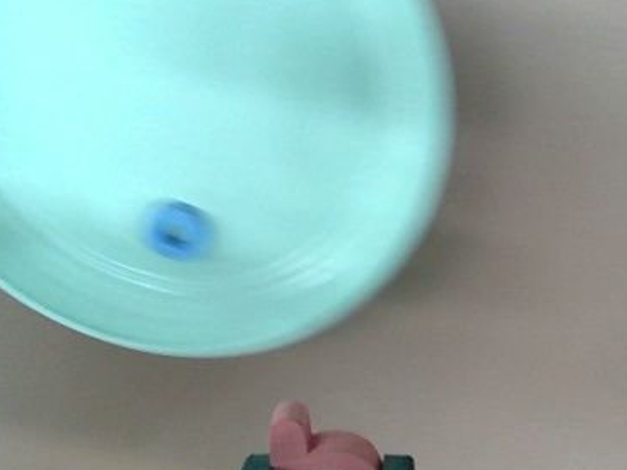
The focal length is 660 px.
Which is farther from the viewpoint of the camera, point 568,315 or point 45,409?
point 45,409

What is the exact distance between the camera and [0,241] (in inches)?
10.78

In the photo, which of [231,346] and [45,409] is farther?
[45,409]

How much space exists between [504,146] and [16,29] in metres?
0.18

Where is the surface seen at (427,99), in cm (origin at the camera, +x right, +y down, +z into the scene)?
(3.9, -4.6, 22.4)

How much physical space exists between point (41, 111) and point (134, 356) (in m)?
0.12

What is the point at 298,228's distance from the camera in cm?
26.9

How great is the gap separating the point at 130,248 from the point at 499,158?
6.08 inches

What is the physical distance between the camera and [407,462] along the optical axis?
0.15 m

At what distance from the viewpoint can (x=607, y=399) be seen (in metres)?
0.30

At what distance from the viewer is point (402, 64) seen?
22.7cm

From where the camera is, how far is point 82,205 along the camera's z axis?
0.27m

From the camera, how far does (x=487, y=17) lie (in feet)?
0.76

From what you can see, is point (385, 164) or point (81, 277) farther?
point (81, 277)

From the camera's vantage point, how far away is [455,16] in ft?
0.76

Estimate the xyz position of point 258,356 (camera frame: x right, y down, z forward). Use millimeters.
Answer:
(-25, 56, 308)

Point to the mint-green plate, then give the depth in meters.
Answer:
(21, 28), 0.245 meters

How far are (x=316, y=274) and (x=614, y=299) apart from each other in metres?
0.13
